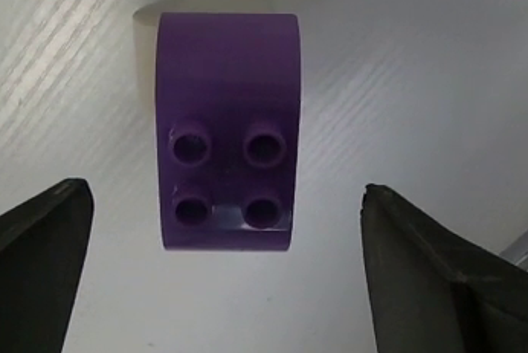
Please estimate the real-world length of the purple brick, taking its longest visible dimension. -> approx. 2.1in
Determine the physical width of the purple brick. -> approx. 1.2in
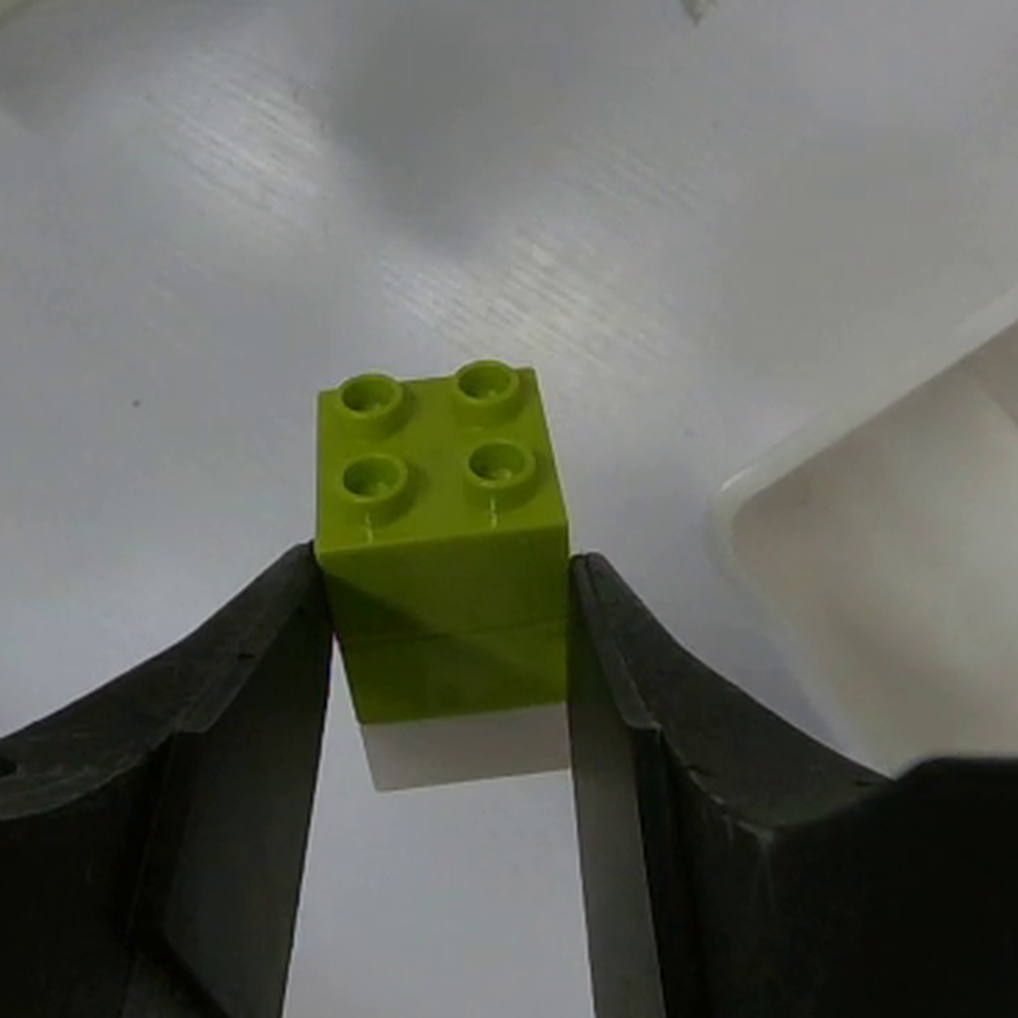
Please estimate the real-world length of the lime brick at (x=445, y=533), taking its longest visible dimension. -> approx. 1.8in
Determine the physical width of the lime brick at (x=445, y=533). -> approx. 1.2in
